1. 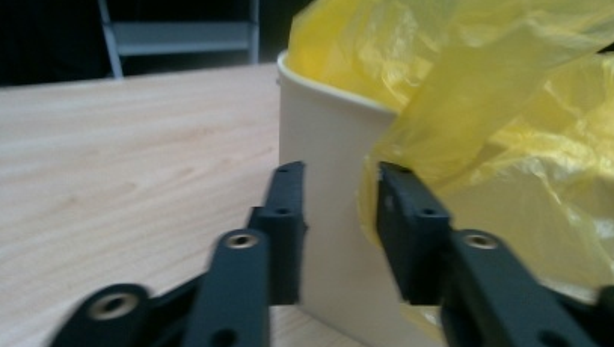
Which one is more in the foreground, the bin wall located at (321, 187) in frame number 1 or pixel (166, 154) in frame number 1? bin wall located at (321, 187) in frame number 1
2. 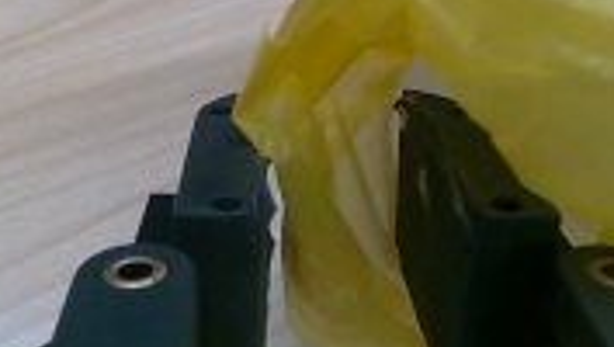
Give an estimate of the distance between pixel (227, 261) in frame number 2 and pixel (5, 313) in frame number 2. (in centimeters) 12.3
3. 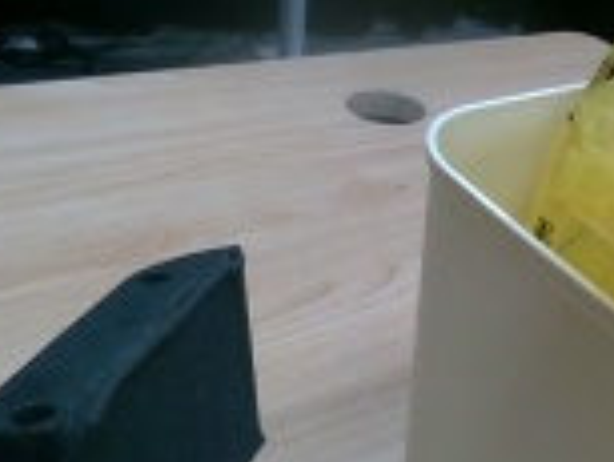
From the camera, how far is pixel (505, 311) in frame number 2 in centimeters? 8.0
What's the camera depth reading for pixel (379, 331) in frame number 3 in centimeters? 36.1
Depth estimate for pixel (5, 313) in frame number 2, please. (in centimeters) 18.0
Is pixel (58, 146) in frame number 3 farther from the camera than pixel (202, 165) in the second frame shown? yes
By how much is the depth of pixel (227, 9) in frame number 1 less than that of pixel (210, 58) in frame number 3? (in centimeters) 30.7
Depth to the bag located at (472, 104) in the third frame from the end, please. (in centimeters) 8.7
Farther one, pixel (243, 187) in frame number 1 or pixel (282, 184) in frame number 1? pixel (243, 187) in frame number 1
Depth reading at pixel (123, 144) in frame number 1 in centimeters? 32.2
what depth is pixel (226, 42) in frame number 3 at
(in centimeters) 230.3
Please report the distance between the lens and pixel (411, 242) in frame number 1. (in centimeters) 7.5
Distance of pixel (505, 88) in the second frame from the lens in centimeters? 8.5
